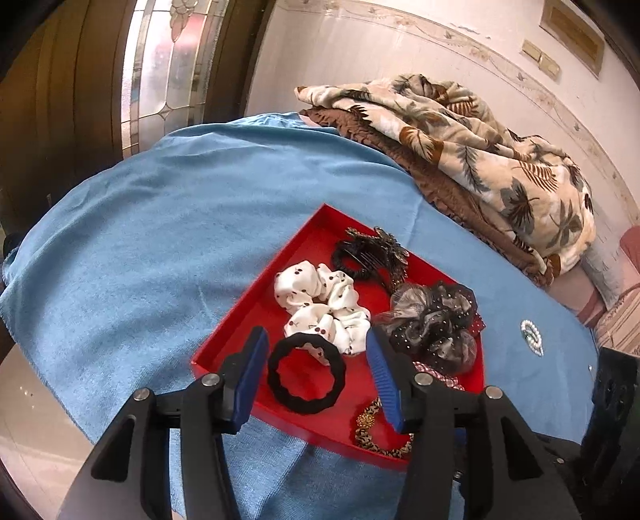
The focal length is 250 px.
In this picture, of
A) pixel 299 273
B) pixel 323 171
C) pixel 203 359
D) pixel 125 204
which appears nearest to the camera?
pixel 203 359

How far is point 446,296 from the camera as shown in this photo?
0.209m

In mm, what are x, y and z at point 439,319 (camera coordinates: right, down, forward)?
(102, 43, 186)

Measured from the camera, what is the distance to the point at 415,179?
21.33 inches

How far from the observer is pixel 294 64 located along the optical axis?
0.778m

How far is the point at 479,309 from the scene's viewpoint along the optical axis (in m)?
0.322

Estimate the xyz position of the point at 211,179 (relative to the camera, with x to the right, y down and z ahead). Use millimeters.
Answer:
(-156, -129, 319)

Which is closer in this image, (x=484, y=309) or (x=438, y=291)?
(x=438, y=291)

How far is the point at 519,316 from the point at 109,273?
627 mm

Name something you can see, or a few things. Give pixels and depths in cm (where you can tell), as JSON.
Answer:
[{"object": "pale glossy floor", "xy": [28, 416]}, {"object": "pale wall", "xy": [360, 60], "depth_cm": 67.6}, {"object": "dark wooden door", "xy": [60, 100]}, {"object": "leaded glass panel", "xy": [168, 68]}, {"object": "blue cloth", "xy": [168, 224], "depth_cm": 23.4}]

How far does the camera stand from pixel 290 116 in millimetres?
597

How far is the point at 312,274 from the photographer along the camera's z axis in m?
0.204

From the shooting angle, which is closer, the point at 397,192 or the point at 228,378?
the point at 228,378

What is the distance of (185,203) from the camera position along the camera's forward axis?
10.50 inches

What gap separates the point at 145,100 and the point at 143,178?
54.0 centimetres

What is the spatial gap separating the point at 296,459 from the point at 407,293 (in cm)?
17.8

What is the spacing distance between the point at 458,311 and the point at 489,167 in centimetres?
47.4

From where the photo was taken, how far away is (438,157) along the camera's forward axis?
483mm
